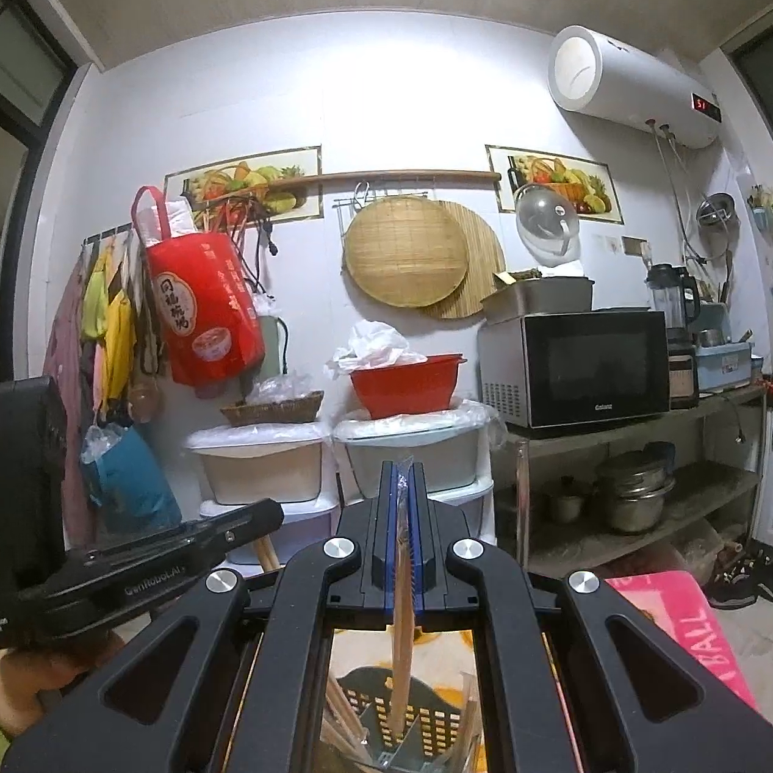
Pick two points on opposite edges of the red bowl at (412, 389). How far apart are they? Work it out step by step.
True size ≈ 23.3 cm
Edge pixels: (358, 395), (456, 379)
Size in the image = √((456 - 358)² + (395 - 379)²) = 99 px
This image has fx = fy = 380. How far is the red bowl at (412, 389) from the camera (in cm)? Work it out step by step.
Depth = focal length × true size / size in the image = 380 × 23.3 / 99 = 89.4 cm
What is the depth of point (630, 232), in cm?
123.9
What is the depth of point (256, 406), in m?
0.807
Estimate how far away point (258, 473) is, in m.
0.776
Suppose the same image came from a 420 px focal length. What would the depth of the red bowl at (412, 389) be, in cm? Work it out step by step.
Depth = focal length × true size / size in the image = 420 × 23.3 / 99 = 98.8 cm
